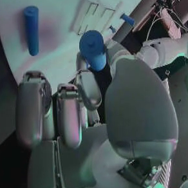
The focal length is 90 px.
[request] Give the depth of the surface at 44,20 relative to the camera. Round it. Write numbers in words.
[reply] Eight centimetres
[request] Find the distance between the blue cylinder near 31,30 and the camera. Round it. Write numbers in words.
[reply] Six centimetres
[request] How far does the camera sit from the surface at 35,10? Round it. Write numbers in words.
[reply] Five centimetres
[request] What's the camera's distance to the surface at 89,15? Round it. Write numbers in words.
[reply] Eleven centimetres
